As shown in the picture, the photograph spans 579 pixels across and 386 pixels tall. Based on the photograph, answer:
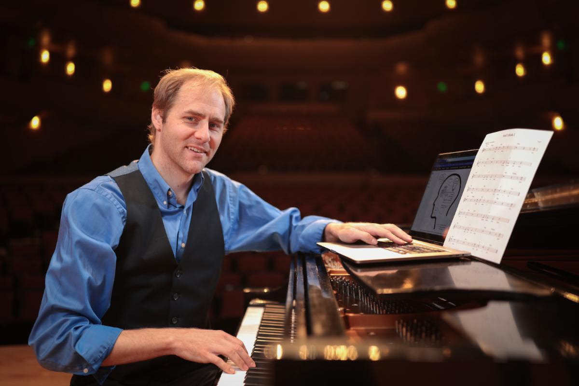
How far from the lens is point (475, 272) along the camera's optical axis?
0.81 metres

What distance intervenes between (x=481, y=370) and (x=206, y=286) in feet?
2.71

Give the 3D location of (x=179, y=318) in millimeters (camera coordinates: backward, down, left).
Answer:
(-1122, 350, 306)

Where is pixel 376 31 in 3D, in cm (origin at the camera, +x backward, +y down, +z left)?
(-1300, -522, -279)

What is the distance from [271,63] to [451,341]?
13624mm

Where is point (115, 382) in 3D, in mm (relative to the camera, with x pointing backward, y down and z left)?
(-1046, 493, 453)

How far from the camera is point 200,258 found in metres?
1.18

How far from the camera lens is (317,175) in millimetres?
8172

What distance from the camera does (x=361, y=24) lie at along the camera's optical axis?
12.8 meters

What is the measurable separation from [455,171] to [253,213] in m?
0.68

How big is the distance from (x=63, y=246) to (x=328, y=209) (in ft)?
13.6

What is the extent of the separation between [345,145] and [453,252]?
9.17 metres

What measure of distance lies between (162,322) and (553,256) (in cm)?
120

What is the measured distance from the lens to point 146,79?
39.5ft

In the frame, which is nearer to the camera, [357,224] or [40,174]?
[357,224]

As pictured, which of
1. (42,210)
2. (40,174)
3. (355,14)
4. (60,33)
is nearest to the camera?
(42,210)

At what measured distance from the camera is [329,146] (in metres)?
9.91

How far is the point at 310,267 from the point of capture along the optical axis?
1071mm

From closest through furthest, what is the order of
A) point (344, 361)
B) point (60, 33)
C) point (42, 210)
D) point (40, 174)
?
point (344, 361) → point (42, 210) → point (40, 174) → point (60, 33)

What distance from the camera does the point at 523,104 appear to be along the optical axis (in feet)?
29.2

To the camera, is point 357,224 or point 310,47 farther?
point 310,47

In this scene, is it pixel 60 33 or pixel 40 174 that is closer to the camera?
pixel 40 174

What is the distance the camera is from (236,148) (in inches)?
373
